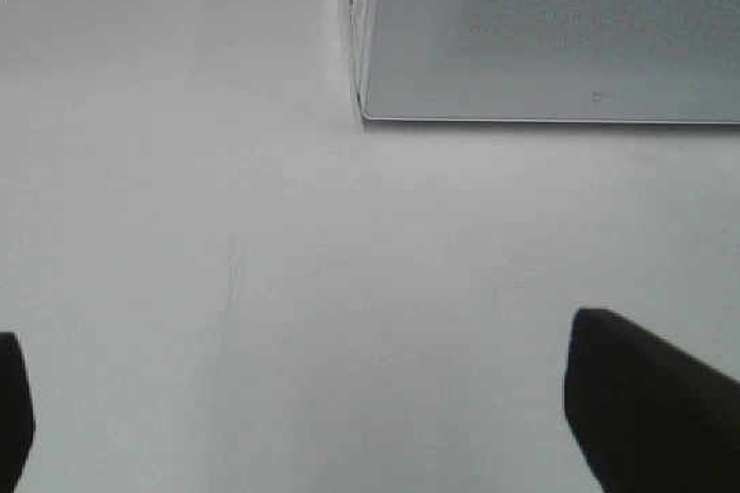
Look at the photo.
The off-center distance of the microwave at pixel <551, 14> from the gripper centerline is 17.7 cm right.
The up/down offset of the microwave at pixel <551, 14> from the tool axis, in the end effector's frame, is 2.7 cm up.
